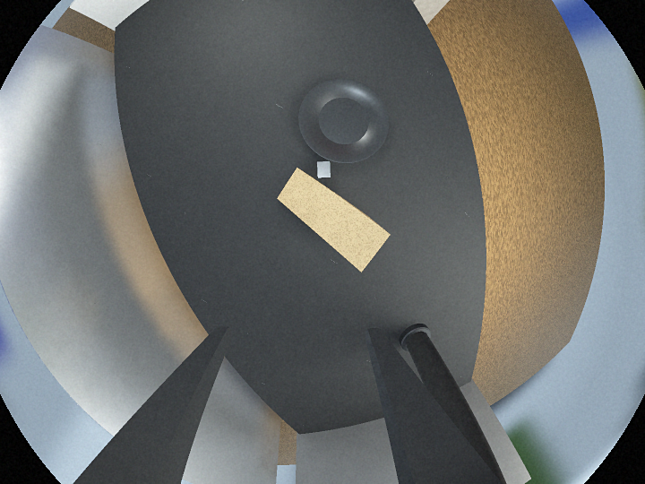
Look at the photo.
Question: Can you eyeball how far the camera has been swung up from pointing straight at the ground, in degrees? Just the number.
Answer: 18

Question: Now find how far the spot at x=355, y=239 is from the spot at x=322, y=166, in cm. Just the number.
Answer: 14.6

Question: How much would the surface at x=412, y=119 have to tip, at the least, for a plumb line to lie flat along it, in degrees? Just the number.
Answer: 90

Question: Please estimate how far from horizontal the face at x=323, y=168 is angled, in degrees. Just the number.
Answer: 0

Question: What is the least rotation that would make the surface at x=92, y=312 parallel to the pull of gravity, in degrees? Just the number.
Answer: 0

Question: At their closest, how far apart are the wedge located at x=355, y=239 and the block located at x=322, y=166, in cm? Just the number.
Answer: 0.5

